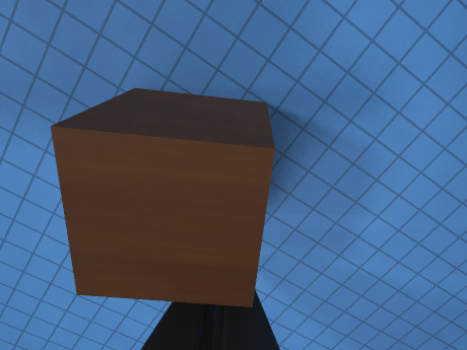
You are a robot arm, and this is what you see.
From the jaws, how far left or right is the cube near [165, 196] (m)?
left 0.007 meters
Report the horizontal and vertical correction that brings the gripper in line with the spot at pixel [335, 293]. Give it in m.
right 0.044 meters, down 0.029 meters
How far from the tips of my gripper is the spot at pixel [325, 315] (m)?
0.062 meters
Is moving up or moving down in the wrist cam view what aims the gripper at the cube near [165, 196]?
up
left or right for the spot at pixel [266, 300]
right
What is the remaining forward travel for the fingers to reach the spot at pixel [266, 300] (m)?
0.022 meters
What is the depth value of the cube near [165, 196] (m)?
0.059 meters
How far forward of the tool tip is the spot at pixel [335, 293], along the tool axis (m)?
0.021 meters
